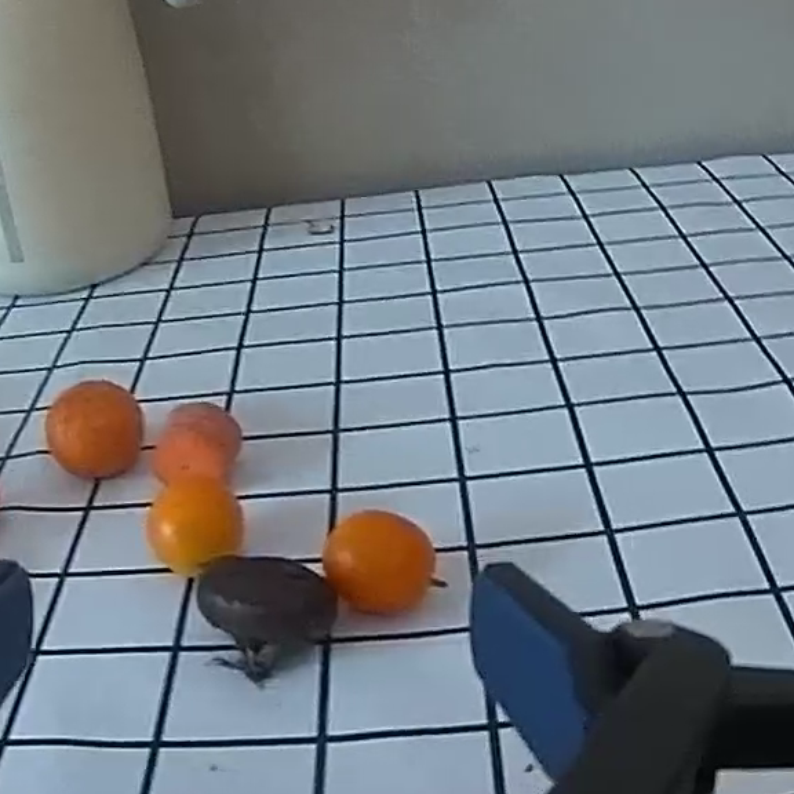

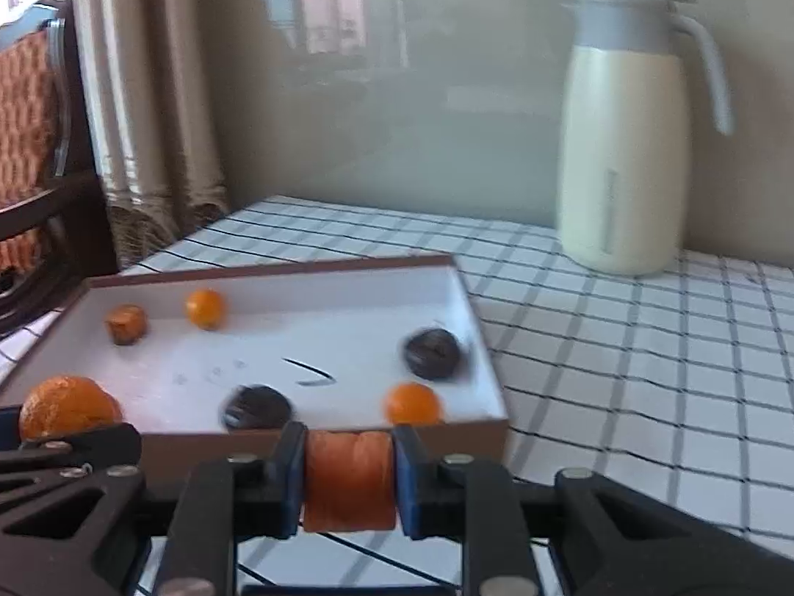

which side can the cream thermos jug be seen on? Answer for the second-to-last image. Left.
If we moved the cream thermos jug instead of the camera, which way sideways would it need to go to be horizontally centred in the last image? Left.
